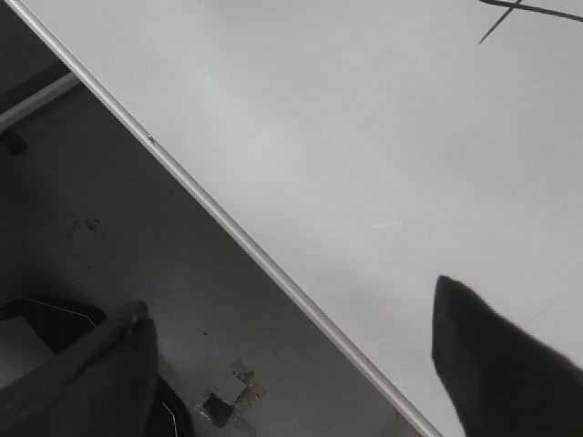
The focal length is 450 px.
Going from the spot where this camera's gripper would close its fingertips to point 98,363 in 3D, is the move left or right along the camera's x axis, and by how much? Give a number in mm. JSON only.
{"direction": "left", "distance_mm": 38}

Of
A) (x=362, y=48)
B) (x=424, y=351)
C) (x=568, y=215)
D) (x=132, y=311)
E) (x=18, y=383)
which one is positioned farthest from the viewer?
(x=424, y=351)

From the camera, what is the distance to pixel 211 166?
0.434 m

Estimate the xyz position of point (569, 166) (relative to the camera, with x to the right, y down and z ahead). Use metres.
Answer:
(0.167, -0.025, 0.269)

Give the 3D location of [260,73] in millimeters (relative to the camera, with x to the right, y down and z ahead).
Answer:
(-23, -110, 366)

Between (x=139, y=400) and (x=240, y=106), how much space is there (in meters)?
0.316

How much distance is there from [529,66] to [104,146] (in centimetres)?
115.6

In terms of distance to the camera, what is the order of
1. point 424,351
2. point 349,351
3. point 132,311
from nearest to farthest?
point 132,311 < point 424,351 < point 349,351

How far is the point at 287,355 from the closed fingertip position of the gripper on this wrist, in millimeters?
1024

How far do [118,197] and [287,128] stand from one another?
0.927 m

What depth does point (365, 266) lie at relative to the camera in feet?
1.236

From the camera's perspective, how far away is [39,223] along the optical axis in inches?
44.66

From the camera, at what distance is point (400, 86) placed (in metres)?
0.308

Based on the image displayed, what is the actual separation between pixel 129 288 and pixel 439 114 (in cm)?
97.9

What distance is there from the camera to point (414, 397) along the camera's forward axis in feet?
1.307

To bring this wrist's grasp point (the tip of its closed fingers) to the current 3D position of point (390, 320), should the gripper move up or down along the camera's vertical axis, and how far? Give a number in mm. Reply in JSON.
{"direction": "down", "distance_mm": 63}

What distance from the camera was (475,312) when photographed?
3.88 inches

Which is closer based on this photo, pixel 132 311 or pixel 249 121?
pixel 132 311

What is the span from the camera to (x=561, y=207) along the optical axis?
0.280m

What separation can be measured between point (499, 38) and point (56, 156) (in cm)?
119.0

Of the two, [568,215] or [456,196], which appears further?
[456,196]

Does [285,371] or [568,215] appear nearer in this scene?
[568,215]

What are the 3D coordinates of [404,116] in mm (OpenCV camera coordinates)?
(81, -64, 314)

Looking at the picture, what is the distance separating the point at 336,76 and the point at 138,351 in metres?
0.272

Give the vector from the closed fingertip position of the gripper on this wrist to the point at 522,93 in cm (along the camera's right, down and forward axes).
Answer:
(13.6, -10.0, 15.3)

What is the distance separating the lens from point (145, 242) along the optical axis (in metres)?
1.150

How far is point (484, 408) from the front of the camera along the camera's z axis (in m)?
0.090
